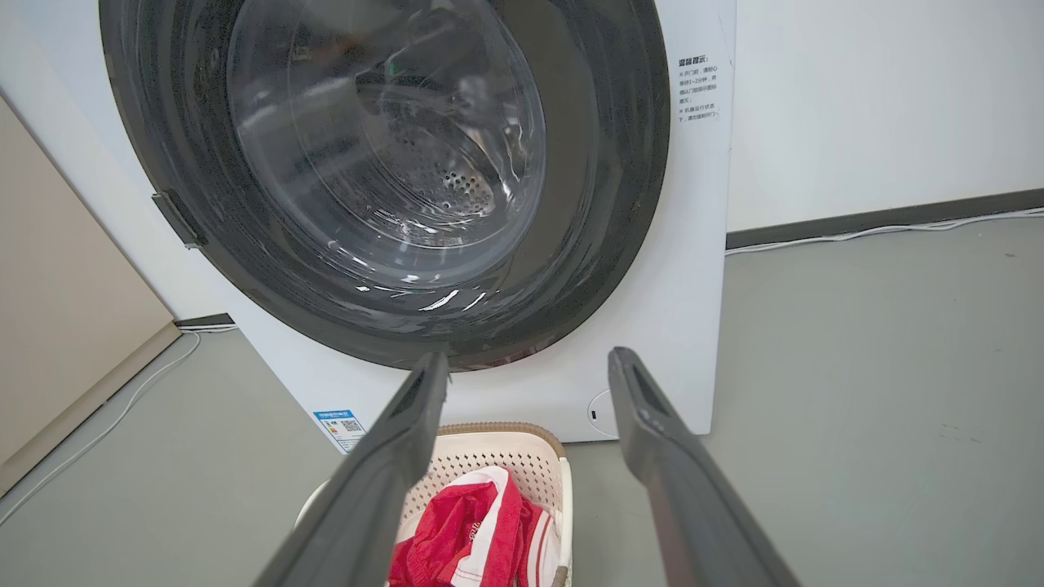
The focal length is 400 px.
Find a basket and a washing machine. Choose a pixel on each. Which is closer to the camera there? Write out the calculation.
Basket: pixel (519, 447), depth ≈ 48.1 cm
Washing machine: pixel (436, 164), depth ≈ 41.0 cm
Comparison: 41.0 < 48.1
Closer: washing machine
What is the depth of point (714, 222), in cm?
36.8
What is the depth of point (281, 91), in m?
0.364
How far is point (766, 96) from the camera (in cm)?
70.0
